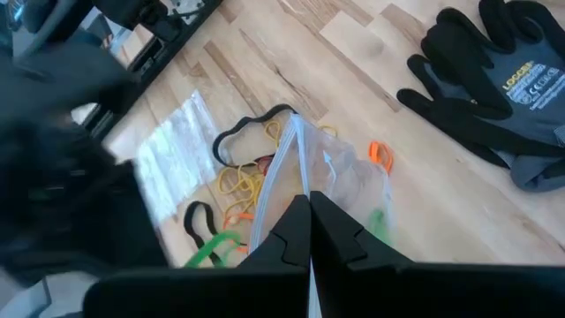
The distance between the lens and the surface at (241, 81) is 0.466 m.
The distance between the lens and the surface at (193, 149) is 0.478 m.
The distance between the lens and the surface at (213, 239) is 0.416 m.
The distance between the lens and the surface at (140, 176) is 0.528 m.
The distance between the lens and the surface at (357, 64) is 0.374 m.
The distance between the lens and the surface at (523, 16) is 0.272 m.
